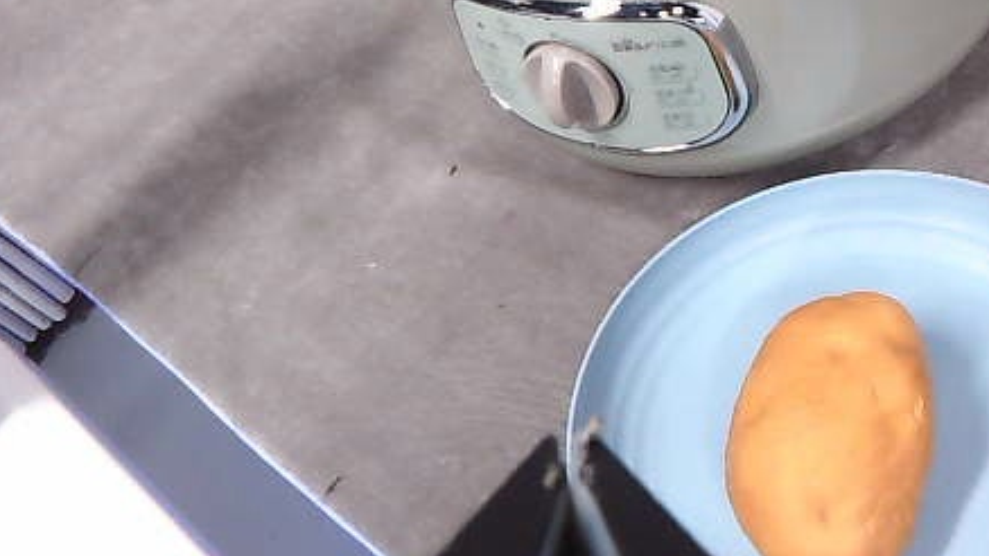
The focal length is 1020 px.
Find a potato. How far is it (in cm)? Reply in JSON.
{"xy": [832, 432], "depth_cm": 29.8}
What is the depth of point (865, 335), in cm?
31.3
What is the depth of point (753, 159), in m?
0.40
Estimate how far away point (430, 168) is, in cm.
49.8
